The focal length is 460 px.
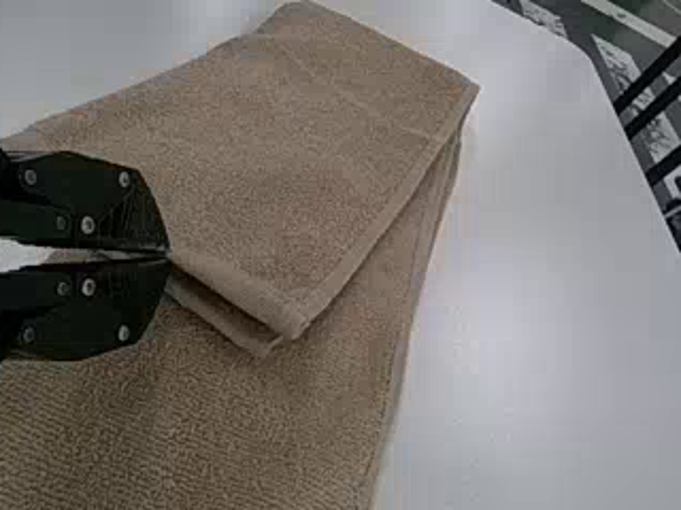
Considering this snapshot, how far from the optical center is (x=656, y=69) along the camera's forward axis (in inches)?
69.18

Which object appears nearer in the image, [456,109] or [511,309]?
[511,309]

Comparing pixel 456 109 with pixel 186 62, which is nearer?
pixel 186 62

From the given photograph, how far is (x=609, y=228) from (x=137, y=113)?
381 millimetres

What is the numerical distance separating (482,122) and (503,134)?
2.3 cm

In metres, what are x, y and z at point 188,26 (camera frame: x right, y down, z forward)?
(-0.113, -0.170, 0.337)

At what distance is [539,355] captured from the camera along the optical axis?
11.00 inches

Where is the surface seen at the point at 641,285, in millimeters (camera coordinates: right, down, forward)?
(236, 24, 368)

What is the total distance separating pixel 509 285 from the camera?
30.7 centimetres

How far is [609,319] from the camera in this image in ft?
1.07

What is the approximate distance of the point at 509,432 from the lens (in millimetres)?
239

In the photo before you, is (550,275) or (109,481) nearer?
(109,481)

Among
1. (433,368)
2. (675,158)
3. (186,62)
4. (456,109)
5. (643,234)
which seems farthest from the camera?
(675,158)

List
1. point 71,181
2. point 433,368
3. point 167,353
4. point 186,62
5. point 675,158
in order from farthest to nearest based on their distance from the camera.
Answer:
1. point 675,158
2. point 186,62
3. point 433,368
4. point 167,353
5. point 71,181

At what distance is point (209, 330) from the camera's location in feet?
0.65

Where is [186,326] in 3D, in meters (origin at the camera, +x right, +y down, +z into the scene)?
(-0.066, 0.030, 0.195)

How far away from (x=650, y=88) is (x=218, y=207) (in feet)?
13.76

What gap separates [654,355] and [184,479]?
0.32 metres

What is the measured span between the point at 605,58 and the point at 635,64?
383mm

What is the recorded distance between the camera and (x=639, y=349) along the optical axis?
32.1 cm

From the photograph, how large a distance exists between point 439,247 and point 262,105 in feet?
0.48

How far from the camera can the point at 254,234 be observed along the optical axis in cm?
23.0

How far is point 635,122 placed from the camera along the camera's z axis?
2.12 meters
